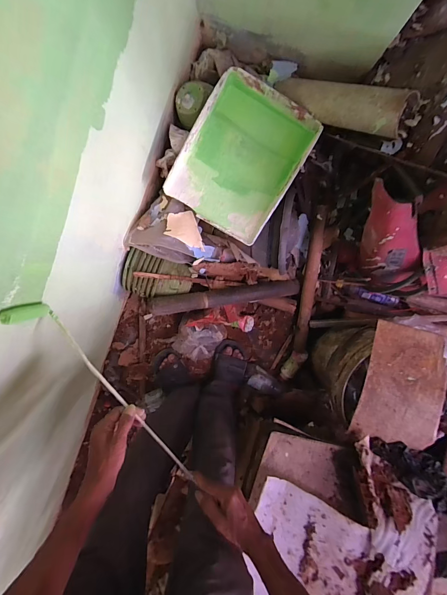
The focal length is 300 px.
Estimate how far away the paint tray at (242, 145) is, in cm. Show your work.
Opposite edges: (278, 92), (201, 220)
Actual size ≈ 38.7 cm
Size in the image = √((278 − 201)² + (220 − 92)²) = 149 px
Depth = focal length × actual size / size in the image = 300 × 38.7 / 149 = 77.9 cm
